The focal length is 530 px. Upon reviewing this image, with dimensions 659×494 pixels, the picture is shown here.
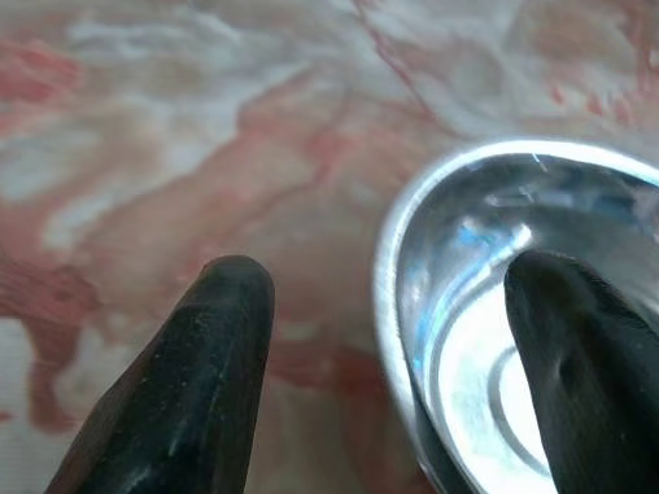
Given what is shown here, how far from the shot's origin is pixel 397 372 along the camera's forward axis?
101 mm

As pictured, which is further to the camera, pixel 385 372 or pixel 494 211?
pixel 494 211

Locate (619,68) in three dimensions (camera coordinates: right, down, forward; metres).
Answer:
(0.190, -0.117, 0.338)

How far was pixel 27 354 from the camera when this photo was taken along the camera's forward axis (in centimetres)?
14.2

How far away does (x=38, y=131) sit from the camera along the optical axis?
19.7cm

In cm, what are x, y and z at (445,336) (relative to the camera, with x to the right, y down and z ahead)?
(3.6, 2.7, 16.0)

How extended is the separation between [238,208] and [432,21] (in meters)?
0.20

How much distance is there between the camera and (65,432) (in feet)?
0.43

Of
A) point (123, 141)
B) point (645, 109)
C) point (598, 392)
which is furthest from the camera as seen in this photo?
point (645, 109)

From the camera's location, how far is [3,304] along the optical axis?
0.493ft

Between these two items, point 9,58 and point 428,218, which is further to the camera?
point 9,58

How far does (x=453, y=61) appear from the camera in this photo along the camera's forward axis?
0.969 feet

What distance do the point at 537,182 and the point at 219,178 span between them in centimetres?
11.2

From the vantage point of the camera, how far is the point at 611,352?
65mm

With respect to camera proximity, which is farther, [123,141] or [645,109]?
[645,109]

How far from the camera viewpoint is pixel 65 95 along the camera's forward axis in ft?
0.70

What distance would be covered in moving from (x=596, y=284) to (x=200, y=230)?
0.13 meters

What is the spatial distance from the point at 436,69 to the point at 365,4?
2.73 inches

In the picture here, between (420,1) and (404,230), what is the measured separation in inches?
10.13

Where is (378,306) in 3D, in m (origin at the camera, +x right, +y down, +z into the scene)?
(0.010, 0.013, 0.112)

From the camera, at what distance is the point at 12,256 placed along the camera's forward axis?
161mm

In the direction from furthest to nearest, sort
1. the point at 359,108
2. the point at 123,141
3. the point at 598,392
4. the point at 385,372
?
the point at 359,108 → the point at 123,141 → the point at 385,372 → the point at 598,392

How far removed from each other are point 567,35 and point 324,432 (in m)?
0.33
